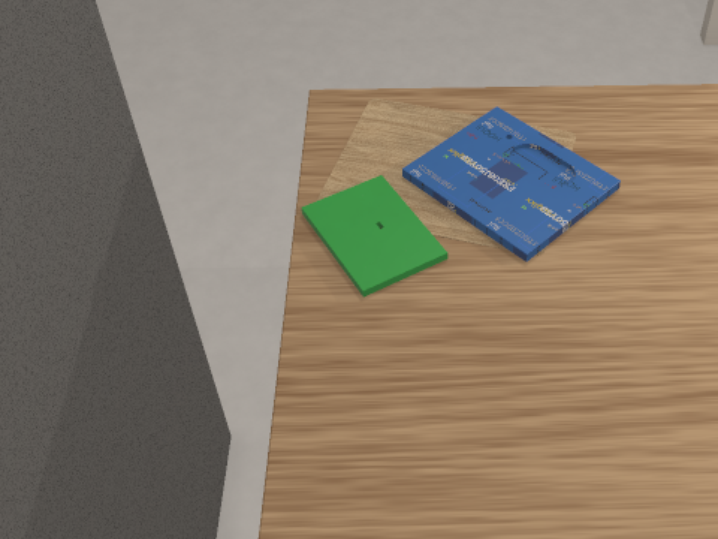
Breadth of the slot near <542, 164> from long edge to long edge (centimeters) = 4.7
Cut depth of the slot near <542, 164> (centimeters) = 0.7
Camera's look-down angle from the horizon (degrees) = 48
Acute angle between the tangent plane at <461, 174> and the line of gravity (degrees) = 90
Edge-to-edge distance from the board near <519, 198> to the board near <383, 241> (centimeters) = 2.5
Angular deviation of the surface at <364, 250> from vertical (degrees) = 90
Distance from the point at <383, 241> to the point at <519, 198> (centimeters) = 17.2
